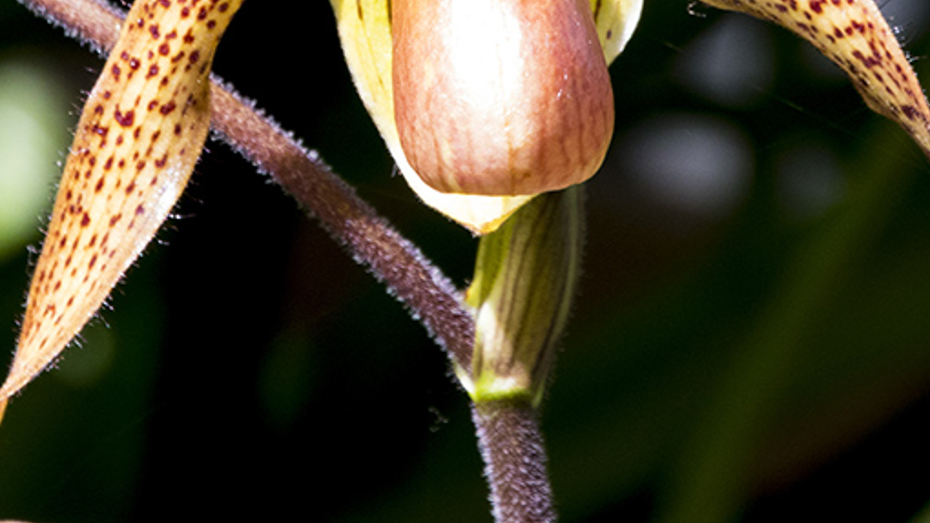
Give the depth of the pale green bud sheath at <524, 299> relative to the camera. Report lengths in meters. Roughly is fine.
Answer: approx. 0.25 meters
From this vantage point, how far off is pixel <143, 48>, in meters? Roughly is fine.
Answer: approx. 0.25 meters
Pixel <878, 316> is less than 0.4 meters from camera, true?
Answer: no
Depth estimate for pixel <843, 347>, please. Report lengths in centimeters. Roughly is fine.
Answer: approx. 59 centimeters
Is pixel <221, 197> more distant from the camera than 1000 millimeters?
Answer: no
